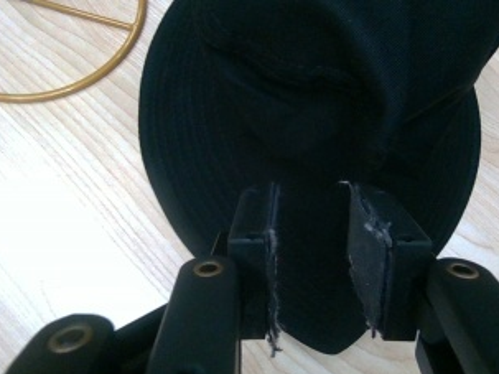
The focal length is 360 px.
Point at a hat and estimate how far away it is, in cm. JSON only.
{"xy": [303, 91], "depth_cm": 14.5}
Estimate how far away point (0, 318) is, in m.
0.212
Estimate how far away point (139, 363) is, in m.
0.061
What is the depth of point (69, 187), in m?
0.234
